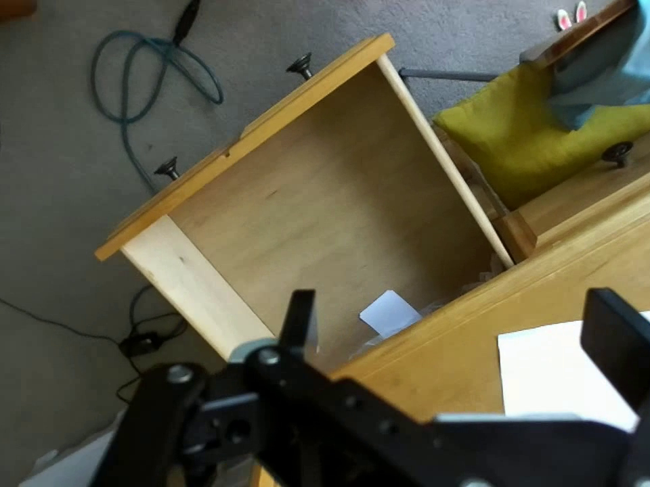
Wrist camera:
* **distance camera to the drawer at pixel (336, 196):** 605 millimeters.
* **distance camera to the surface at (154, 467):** 85 millimeters.
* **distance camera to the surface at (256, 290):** 668 millimeters.
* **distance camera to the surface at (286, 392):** 102 millimeters.
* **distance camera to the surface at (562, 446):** 86 millimeters.
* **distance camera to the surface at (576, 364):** 477 millimeters.
